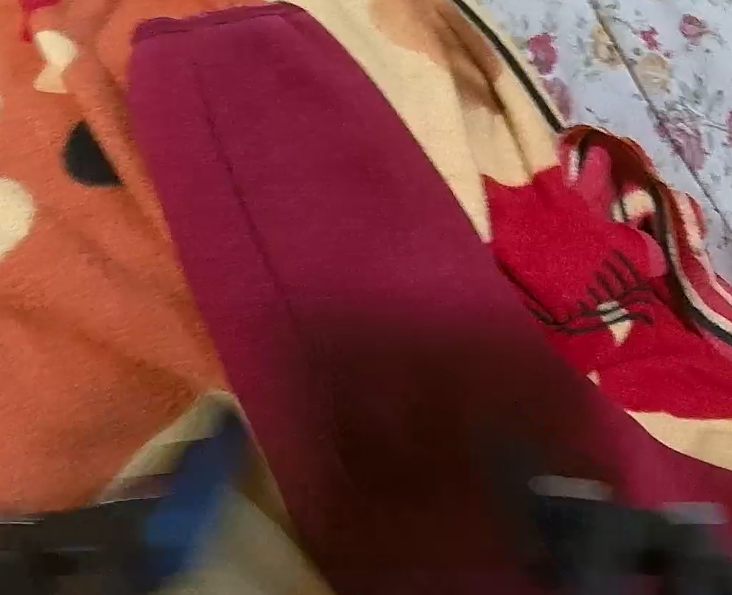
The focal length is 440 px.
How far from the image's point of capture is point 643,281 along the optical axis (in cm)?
17.5

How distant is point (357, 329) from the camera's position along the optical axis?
0.367 ft

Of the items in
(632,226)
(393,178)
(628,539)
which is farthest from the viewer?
(632,226)

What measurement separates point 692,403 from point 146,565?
21.1 cm

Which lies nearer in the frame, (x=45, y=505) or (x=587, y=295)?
(x=45, y=505)

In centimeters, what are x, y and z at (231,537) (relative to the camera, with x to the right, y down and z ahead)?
(-3.2, 5.7, 9.0)

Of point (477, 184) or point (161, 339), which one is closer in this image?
point (161, 339)

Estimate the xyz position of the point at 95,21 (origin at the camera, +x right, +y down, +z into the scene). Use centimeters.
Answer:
(-8.9, -9.1, 10.4)

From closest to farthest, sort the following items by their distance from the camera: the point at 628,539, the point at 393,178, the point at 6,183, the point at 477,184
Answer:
the point at 628,539
the point at 6,183
the point at 393,178
the point at 477,184

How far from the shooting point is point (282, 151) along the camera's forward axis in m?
0.11

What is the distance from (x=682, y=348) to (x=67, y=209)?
0.25 metres

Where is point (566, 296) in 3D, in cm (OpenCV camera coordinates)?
(8.1, 0.0, 16.5)

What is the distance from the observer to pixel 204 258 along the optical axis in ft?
0.32

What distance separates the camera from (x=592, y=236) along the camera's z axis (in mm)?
174

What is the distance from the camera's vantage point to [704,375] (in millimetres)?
167

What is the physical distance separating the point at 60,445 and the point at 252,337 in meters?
0.05

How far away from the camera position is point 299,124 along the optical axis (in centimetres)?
11.5

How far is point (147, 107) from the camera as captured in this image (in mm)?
95

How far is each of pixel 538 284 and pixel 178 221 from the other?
13.0cm

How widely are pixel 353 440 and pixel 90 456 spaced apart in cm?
6.5

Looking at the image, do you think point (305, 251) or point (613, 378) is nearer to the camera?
point (305, 251)

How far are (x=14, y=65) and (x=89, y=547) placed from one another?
0.441 feet

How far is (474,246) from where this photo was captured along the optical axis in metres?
0.14
